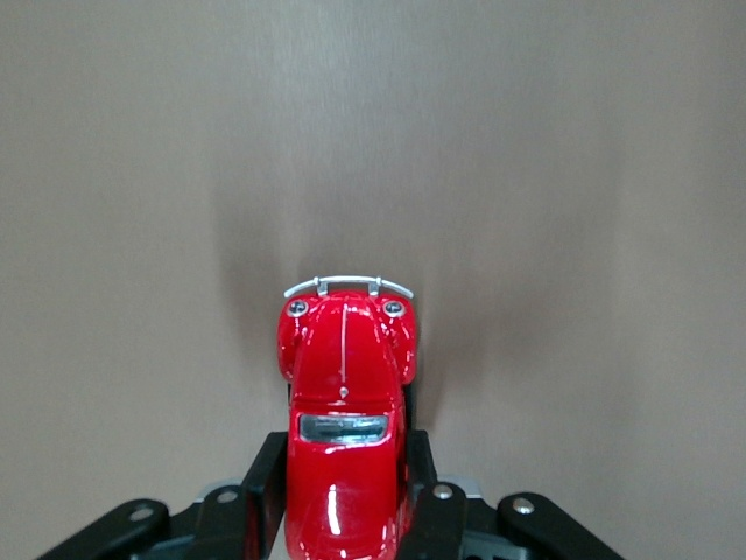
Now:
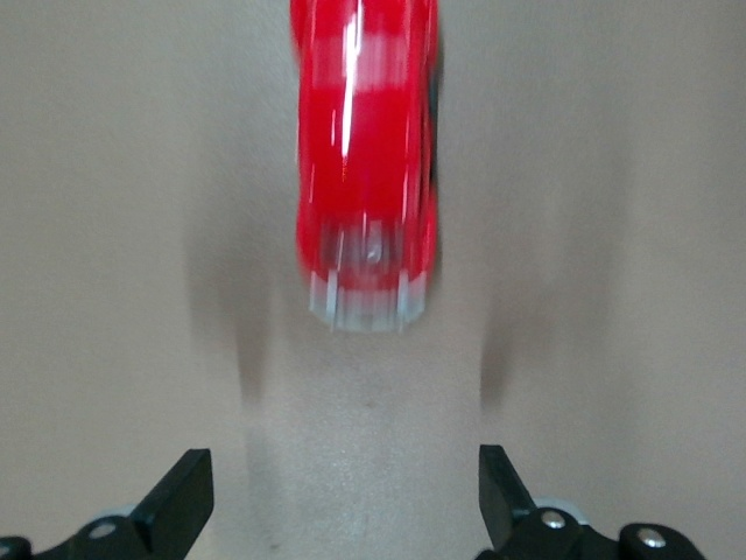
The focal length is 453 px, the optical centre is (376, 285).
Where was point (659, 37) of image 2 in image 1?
[653, 115]
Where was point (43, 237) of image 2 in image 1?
[26, 298]
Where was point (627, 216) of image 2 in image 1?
[619, 291]
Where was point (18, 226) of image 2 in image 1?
[0, 286]
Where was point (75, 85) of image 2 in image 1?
[61, 147]
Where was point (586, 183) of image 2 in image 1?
[579, 258]
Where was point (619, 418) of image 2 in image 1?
[607, 489]
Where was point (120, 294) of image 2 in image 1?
[105, 356]
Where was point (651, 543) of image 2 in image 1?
on the gripper
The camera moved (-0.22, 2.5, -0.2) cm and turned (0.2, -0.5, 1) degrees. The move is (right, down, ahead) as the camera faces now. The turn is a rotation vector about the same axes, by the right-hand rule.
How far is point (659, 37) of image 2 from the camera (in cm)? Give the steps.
Match in image 1: (653, 115)
Lens distortion: small
Without the rotation = (653, 115) rotated by (-0.2, 0.5, -1) degrees = (655, 111)
Parallax in y = 111 - 37 = 74 px
Pixels from centre = 111 - 285 = -174 px
Depth = (focal length * move down - pixels from centre * move ahead) / parallax = (453 * 2.5 - (-174) * (-0.2)) / 74 = (1132.5 - 34.8) / 74 = 1097.7 / 74 = 14.8 cm
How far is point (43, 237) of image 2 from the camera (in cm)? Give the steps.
Match in image 1: (26, 298)
Lens distortion: small
Without the rotation = (26, 298) rotated by (-0.2, 0.5, -1) degrees = (33, 306)
Parallax in y = 306 - 237 = 69 px
Pixels from centre = 306 - 285 = 21 px
Depth = (focal length * move down - pixels from centre * move ahead) / parallax = (453 * 2.5 - 21 * (-0.2)) / 69 = (1132.5 - (-4.2)) / 69 = 1136.7 / 69 = 16.5 cm
